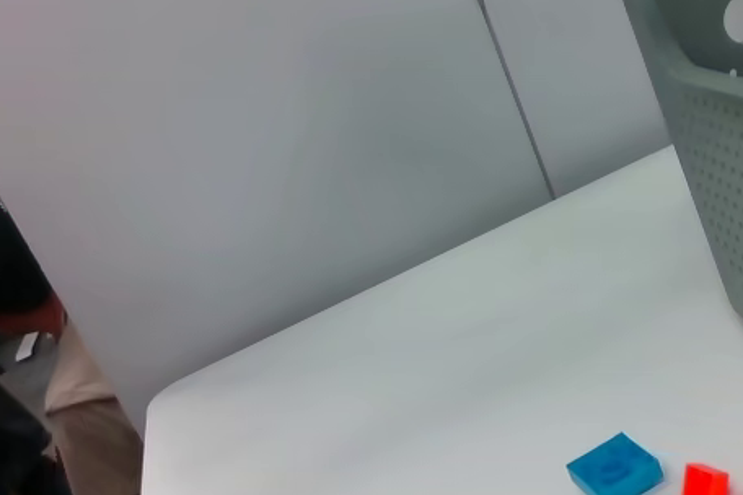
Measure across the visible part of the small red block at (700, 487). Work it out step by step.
Actual size ≈ 1.8 cm
Edges: (685, 485), (728, 493)
Apparent size = √((728 - 685)² + (493 - 485)²) = 44 px
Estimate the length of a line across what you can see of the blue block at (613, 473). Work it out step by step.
Actual size ≈ 3.4 cm
Edges: (585, 491), (648, 452)
Apparent size = √((648 - 585)² + (491 - 452)²) = 74 px
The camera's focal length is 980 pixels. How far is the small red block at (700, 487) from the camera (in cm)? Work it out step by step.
Depth = focal length · actual size / apparent size = 980 · 1.8 / 44 = 40.1 cm
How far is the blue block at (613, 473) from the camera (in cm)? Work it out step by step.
Depth = focal length · actual size / apparent size = 980 · 3.4 / 74 = 45.0 cm
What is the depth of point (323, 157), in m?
0.796
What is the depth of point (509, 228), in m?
0.807
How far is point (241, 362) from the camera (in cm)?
76.8
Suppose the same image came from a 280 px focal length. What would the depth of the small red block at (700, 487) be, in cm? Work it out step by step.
Depth = focal length · actual size / apparent size = 280 · 1.8 / 44 = 11.5 cm
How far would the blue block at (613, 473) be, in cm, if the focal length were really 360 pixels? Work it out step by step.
Depth = focal length · actual size / apparent size = 360 · 3.4 / 74 = 16.5 cm
